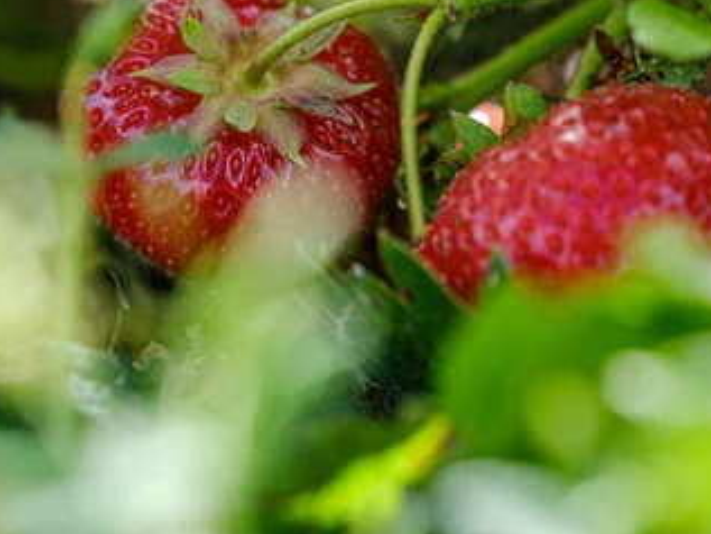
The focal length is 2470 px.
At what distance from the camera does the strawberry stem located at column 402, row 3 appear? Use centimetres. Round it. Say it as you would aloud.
Twenty-six centimetres
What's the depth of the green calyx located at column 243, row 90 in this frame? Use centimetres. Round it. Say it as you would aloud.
Twenty-seven centimetres
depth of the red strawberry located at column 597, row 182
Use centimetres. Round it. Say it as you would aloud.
Twenty-four centimetres
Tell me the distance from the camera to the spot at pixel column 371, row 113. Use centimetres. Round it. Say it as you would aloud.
Twenty-eight centimetres
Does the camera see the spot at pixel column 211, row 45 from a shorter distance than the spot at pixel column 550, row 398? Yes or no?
No
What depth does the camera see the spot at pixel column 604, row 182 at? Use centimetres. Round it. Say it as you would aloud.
Twenty-four centimetres
